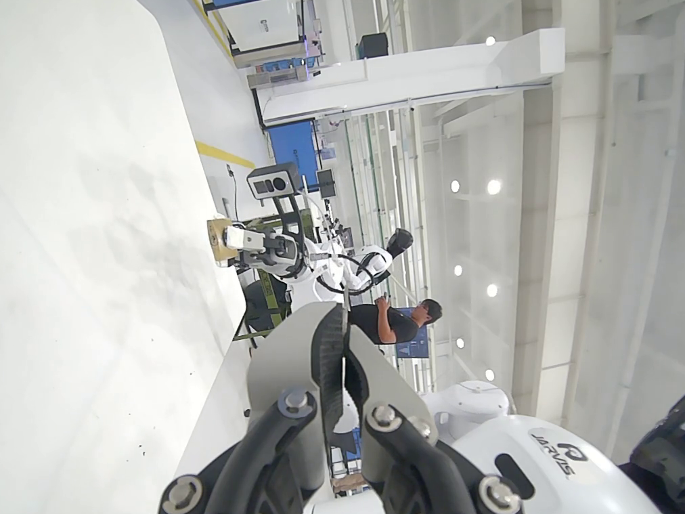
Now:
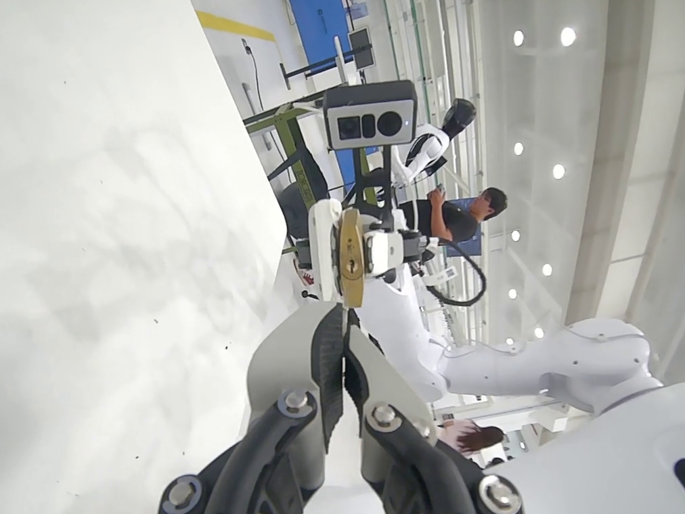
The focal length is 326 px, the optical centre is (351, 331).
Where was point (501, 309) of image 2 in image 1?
[450, 409]
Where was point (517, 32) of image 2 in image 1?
[454, 182]
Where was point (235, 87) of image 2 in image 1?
[216, 200]
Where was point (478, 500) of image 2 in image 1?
on the gripper
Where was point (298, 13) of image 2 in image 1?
[277, 150]
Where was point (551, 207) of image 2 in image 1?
[488, 318]
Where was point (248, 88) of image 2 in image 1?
[226, 202]
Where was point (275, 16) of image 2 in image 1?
[257, 150]
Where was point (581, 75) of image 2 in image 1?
[503, 217]
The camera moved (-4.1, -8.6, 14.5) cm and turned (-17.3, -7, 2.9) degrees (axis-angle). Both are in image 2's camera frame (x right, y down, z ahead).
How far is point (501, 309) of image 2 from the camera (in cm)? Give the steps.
In image 1: (450, 409)
Lens distortion: small
Corrected for the turn = (450, 409) rotated by (17.3, 7, -2.9) degrees = (494, 304)
Parallax in x = 494 − 501 = -7 px, too small to triangulate
Estimated depth ≈ 549.7 cm
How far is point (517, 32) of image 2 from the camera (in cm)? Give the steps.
In image 1: (454, 182)
Lens distortion: too large to triangulate
Estimated depth ≈ 376.5 cm
